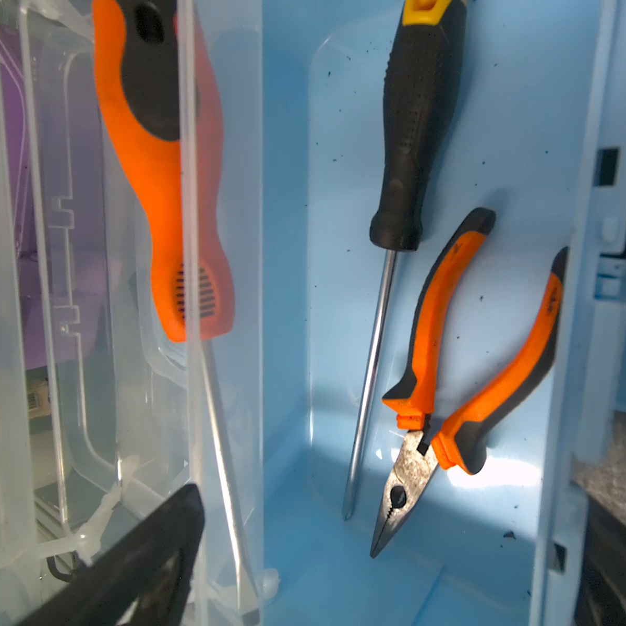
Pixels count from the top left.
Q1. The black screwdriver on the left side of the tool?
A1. no

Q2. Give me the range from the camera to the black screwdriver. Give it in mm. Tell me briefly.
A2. Approximately 138 millimeters.

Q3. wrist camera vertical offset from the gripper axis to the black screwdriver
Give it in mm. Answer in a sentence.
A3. Nudge it 109 millimeters up.

